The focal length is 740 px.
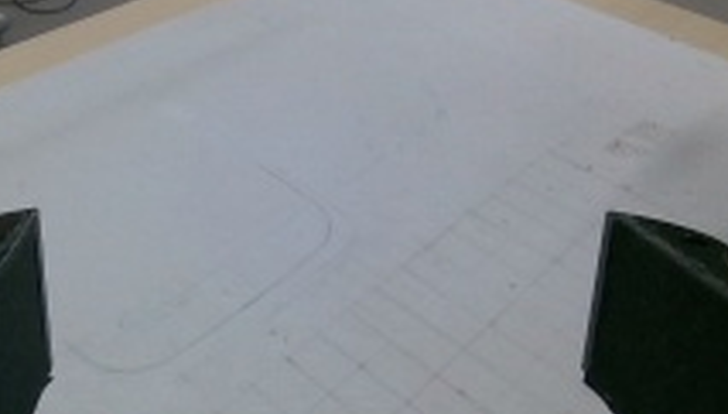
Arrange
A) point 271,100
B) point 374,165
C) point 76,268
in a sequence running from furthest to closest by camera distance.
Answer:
point 271,100 > point 374,165 > point 76,268

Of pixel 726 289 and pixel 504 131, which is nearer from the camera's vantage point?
pixel 726 289

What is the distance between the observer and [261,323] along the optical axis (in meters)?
0.32

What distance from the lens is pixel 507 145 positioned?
448mm

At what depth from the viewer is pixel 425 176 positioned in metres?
0.41

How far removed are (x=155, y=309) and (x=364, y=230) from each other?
113mm

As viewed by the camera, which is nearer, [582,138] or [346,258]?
[346,258]

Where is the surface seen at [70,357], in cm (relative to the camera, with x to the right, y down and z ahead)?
(-11.9, 6.1, 28.6)

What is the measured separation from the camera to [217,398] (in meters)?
0.28

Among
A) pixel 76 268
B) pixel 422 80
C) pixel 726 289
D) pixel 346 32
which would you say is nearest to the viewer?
pixel 726 289

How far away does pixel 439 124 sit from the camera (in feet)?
1.49

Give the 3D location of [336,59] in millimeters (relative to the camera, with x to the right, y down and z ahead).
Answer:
(-20, -98, 500)

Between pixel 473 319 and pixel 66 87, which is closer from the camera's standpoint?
pixel 473 319

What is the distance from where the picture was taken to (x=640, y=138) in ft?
1.54

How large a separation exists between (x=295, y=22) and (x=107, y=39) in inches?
5.39

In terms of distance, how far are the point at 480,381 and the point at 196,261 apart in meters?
0.14

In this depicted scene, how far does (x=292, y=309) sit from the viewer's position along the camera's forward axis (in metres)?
0.33

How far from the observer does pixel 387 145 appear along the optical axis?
43.2cm

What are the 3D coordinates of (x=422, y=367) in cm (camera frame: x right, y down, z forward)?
(2.3, 6.6, 31.1)

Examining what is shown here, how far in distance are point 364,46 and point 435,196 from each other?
6.36 inches

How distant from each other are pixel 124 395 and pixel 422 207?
0.18 meters

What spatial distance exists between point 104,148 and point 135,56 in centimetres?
10.3

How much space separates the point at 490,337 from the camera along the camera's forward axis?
1.085ft
